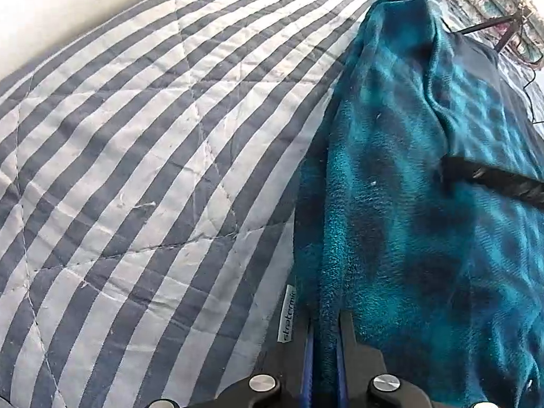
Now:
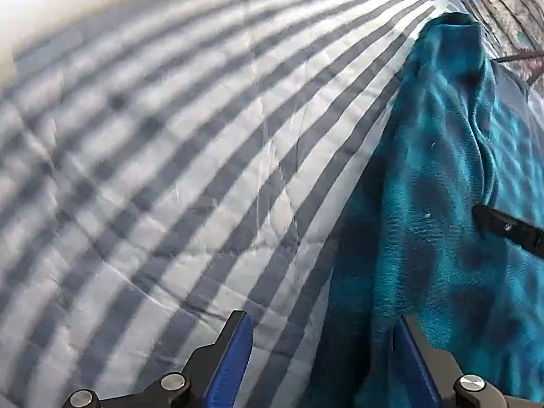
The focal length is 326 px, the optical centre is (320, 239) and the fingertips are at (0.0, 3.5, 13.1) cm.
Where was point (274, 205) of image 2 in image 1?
[210, 199]
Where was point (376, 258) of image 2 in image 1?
[322, 234]
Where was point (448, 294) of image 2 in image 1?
[401, 264]
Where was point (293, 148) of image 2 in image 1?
[228, 144]
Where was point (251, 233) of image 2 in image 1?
[189, 227]
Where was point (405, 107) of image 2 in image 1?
[346, 87]
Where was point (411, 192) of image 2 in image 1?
[355, 164]
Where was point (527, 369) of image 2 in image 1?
[513, 336]
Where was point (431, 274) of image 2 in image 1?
[383, 244]
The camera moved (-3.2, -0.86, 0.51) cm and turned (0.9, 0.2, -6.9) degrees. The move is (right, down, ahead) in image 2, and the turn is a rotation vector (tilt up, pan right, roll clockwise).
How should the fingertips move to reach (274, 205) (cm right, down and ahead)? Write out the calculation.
Match in image 1: (210, 199)
Lens distortion: small
Without the rotation = (210, 199) rotated by (-0.9, -0.2, 6.9) degrees = (214, 191)
Disparity in x = 214 - 274 = -60 px
Pixels from centre = 214 - 320 = -106 px
Depth = (focal length * move right - pixels from centre * move ahead) / disparity = (326 * (-3.2) - (-106) * 0.51) / (-60) = (-1043.2 - (-54.06)) / (-60) = -989.14 / (-60) = 16.5 cm
Right of the camera = (x - centre x) * depth / focal length = (274 - 320) * 16.5 / 326 = -2.3 cm
Down from the camera = (y - centre y) * depth / focal length = (205 - 239) * 16.5 / 326 = -1.7 cm
From the fingertips = (right, down, depth) - fingertips = (-2.3, -1.7, 16.5) - (0.0, 3.5, 13.1) = (-2.3, -5.2, 3.4) cm
Between the fingers? no
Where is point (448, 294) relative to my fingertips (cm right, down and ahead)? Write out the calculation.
Match in image 1: (401, 264)
Lens distortion: too large to triangulate
Estimated depth ~ 17.8 cm
Right of the camera ~ 7.4 cm
Down from the camera ~ 3.2 cm
From the fingertips = (right, down, depth) - fingertips = (7.4, 3.2, 17.8) - (0.0, 3.5, 13.1) = (7.4, -0.3, 4.7) cm
Between the fingers? no
